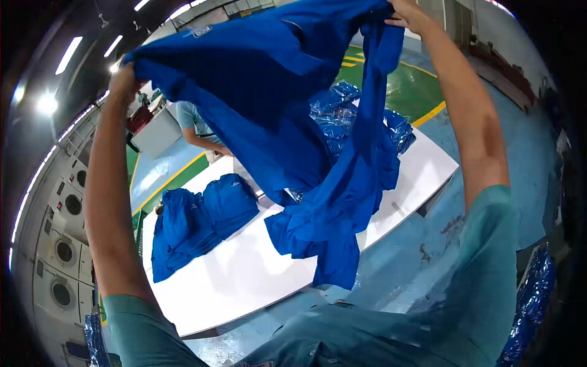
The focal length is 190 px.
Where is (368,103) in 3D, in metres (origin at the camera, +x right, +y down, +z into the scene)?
(0.205, -0.254, 0.420)

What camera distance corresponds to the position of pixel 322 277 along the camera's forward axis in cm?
85.9

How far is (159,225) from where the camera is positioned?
3.432 feet

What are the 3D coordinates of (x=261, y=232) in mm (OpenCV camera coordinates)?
(-160, 188, 1016)

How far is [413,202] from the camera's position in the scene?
2.804 ft

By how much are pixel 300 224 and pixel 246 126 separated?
1.616ft

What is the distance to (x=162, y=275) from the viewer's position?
1.09 metres

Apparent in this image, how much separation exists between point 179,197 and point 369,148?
1.01 meters

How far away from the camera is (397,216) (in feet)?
2.76

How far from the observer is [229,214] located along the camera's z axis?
982mm

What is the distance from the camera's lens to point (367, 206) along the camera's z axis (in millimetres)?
680

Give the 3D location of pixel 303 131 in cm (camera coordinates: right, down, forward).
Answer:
(4.3, -23.6, 62.8)

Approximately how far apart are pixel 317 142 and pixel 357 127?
0.19 metres

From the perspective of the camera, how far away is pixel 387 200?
911 mm

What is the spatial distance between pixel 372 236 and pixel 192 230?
0.93 m

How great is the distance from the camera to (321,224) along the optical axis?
2.590 ft
